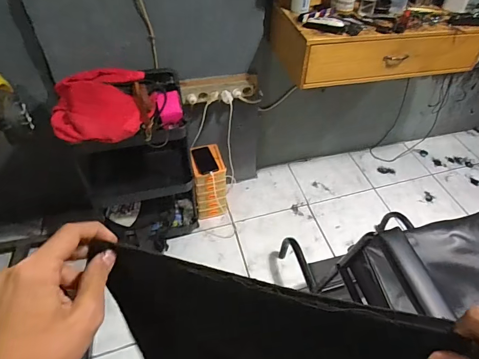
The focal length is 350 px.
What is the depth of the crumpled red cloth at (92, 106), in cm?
105.4
